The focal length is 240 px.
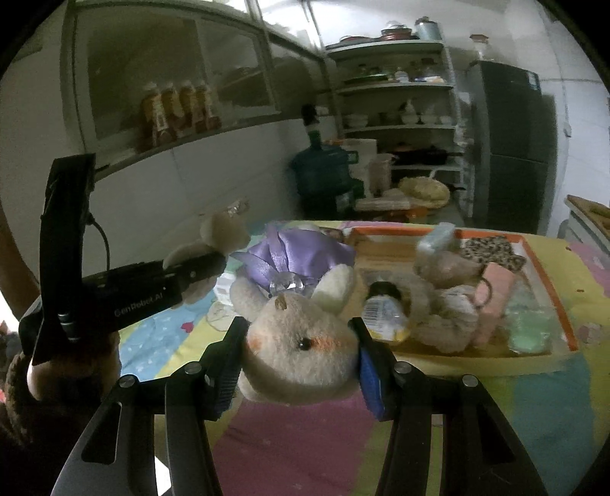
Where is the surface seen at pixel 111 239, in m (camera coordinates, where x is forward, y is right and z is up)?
(0.375, -0.398, 0.044)

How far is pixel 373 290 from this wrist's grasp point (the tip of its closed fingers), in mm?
133

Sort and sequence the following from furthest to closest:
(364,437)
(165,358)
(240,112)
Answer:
1. (240,112)
2. (165,358)
3. (364,437)

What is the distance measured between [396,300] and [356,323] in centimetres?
12.9

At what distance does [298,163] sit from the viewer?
39.54 inches

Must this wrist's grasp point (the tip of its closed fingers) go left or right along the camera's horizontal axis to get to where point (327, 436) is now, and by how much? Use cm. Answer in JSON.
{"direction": "right", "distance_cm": 2.1}

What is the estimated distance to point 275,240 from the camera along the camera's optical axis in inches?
4.94

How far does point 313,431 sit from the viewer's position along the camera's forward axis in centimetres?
15.7

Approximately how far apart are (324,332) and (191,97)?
0.72 m

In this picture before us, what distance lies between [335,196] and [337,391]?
99.5 cm

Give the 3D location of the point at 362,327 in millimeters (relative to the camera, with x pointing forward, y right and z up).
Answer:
(103, 29, -31)

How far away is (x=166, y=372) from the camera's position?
0.24 meters

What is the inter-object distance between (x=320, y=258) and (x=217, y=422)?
0.622ft

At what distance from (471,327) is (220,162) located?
729 mm

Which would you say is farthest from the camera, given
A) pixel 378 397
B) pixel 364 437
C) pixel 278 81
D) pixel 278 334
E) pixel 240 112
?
pixel 278 81

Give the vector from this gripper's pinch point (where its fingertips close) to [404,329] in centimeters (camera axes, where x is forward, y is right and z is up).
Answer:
(6.1, 9.2, -2.5)

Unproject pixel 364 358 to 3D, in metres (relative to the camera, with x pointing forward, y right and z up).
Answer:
(0.086, 0.025, -0.039)

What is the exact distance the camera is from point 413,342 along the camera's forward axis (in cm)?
19.2

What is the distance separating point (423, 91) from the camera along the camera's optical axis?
141.4cm

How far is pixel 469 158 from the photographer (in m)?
1.52

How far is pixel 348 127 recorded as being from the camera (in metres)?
1.70

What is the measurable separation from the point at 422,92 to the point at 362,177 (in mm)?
1190

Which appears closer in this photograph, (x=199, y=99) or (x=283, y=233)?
(x=283, y=233)

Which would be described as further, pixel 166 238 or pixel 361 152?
pixel 361 152

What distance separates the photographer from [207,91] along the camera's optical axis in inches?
21.45

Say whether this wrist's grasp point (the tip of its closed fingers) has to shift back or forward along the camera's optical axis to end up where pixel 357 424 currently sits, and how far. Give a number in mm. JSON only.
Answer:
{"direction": "forward", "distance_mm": 26}

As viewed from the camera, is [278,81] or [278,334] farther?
[278,81]
